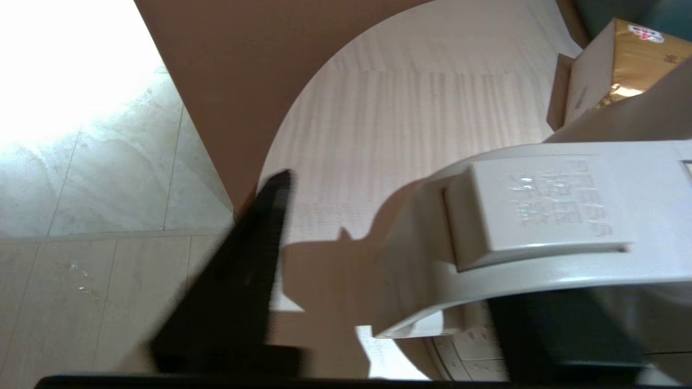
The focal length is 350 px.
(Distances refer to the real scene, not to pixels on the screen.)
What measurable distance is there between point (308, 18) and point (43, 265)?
107.9 centimetres

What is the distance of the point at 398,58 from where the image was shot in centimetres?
33.9

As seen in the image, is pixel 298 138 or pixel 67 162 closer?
pixel 298 138

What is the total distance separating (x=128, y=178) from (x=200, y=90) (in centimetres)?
77.8

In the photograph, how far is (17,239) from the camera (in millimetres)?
1012

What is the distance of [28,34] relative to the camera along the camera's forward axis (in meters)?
1.323

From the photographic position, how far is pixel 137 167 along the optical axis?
1133 mm

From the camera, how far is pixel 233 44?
1.452 ft

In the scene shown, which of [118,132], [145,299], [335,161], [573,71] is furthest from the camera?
[118,132]

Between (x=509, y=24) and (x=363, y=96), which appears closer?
(x=363, y=96)

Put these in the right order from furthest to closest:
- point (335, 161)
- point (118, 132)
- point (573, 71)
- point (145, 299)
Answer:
1. point (118, 132)
2. point (145, 299)
3. point (573, 71)
4. point (335, 161)

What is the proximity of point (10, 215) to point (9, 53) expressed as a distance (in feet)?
2.203

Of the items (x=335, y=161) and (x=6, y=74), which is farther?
(x=6, y=74)

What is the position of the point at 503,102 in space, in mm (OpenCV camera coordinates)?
(146, -90, 328)

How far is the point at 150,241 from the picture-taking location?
1.037 meters

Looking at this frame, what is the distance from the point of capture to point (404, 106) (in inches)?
12.26

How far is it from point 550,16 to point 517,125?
17.1 centimetres

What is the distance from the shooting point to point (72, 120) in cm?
118.7

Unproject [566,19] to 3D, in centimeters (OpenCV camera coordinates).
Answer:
(24.5, -20.1, 38.9)

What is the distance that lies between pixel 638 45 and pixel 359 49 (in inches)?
9.40

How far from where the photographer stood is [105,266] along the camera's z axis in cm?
99.7

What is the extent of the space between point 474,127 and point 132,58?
1438 mm

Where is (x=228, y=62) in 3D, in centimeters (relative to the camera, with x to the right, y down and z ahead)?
(-16.0, -18.4, 47.0)
